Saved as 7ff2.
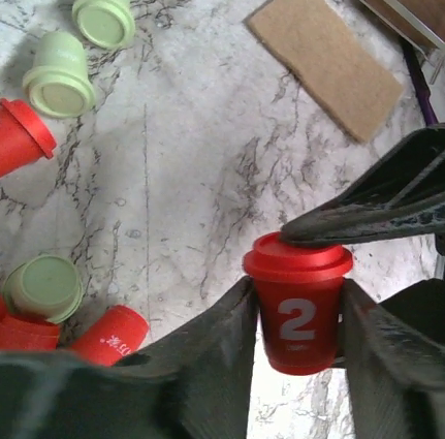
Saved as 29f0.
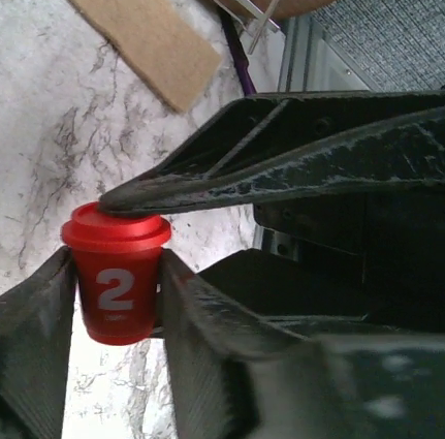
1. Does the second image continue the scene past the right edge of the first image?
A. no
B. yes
B.
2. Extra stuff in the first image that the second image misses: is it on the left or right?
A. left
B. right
A.
